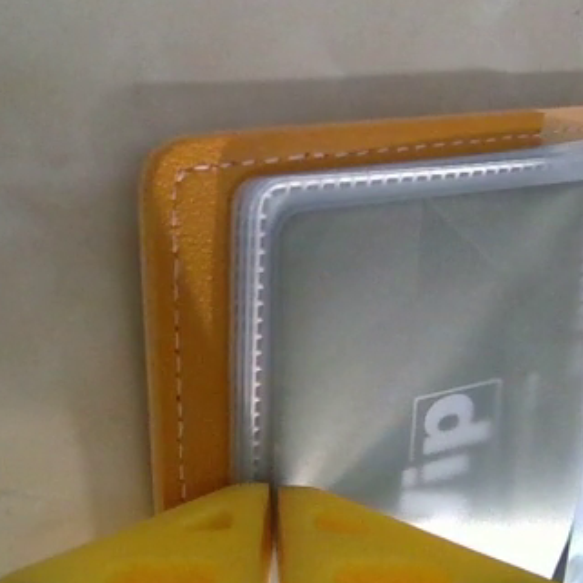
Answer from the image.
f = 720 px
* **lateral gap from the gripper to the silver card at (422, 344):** right 2.0 centimeters
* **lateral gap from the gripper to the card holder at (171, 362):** left 1.2 centimeters
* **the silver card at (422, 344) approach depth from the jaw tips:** 1.1 centimeters
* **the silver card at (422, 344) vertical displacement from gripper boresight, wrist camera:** up 2.1 centimeters
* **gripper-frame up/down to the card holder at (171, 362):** up 2.5 centimeters
